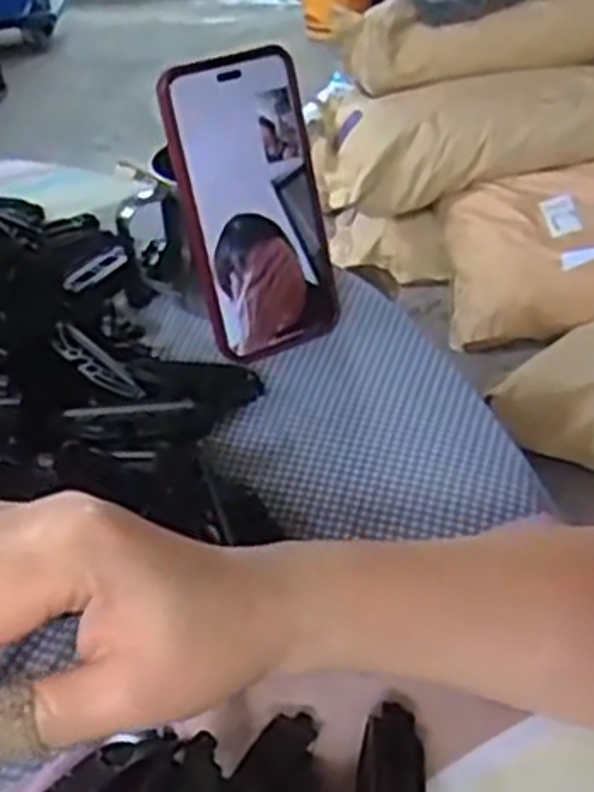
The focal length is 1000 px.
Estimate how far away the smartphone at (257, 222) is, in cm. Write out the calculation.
Edge pixels: (221, 55), (279, 352)
Real size across the view ≈ 16.2 cm
Apparent size = √((279 - 221)² + (352 - 55)²) = 303 px
Distance = focal length × real size / apparent size = 1000 × 16.2 / 303 = 53.5 cm
